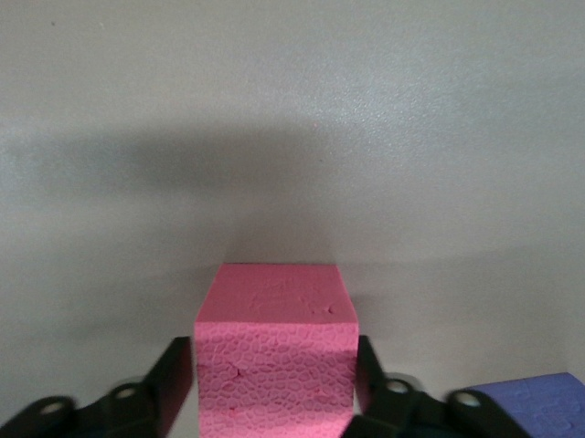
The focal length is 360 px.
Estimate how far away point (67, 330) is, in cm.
18.7
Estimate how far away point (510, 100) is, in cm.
16.6
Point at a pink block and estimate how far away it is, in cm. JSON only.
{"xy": [277, 332], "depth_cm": 12.6}
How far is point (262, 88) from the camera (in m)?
0.163
